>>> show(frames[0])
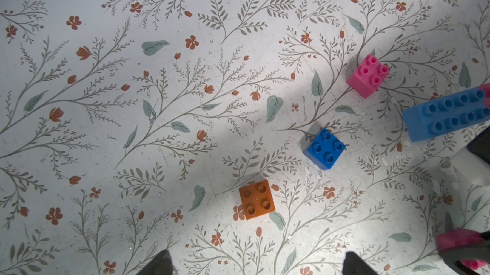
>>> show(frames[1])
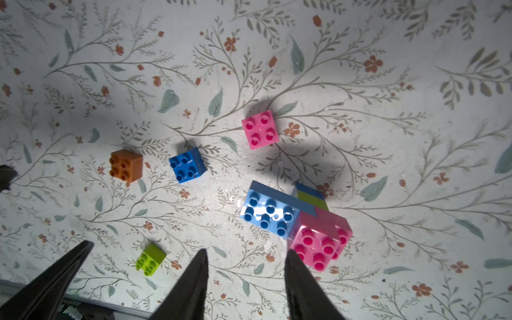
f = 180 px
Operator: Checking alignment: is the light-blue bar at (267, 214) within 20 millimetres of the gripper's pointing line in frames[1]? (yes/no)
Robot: No.
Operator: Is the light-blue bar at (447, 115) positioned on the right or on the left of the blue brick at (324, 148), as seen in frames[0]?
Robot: right
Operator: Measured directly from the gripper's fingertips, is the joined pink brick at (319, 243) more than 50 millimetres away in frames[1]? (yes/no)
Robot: Yes.
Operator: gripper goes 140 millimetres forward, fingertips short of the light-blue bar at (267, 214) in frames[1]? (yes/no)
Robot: No.
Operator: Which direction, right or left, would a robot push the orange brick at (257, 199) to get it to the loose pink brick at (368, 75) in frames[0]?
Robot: right
